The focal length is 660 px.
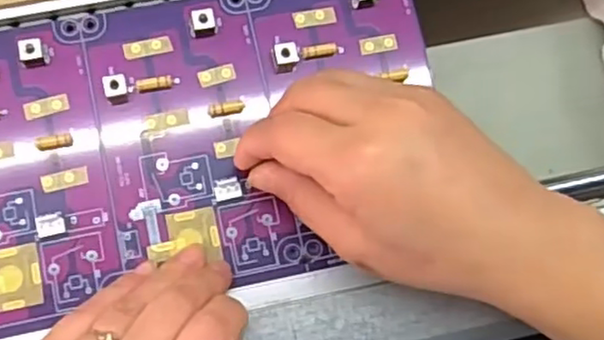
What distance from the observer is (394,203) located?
24.8cm

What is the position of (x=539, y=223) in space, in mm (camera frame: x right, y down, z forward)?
(88, 20, 258)

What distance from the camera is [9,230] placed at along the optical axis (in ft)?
0.967

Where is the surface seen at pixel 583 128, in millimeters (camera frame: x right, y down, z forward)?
(199, -30, 492)

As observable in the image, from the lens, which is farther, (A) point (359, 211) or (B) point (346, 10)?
(B) point (346, 10)

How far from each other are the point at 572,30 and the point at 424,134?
0.958 feet

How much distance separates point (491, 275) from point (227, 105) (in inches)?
5.58

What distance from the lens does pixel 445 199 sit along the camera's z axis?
0.802 feet

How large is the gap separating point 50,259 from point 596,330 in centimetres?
23.2

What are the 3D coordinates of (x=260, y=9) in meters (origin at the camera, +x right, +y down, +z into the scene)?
(-0.021, -0.081, 0.331)

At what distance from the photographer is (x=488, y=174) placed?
257mm

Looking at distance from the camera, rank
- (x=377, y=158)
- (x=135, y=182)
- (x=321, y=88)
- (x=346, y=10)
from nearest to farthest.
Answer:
(x=377, y=158), (x=321, y=88), (x=135, y=182), (x=346, y=10)

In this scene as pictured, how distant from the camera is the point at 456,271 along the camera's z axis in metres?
0.258

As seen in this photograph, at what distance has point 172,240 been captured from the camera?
12.04 inches

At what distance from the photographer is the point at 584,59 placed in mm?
486

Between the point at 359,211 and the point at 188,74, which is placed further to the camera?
the point at 188,74

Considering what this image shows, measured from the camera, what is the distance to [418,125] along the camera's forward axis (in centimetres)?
24.9

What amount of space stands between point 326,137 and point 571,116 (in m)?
0.308

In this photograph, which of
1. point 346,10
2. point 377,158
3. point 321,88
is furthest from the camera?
point 346,10

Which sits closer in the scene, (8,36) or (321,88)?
(321,88)

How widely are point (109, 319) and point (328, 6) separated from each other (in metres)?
0.187

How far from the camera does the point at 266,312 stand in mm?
297
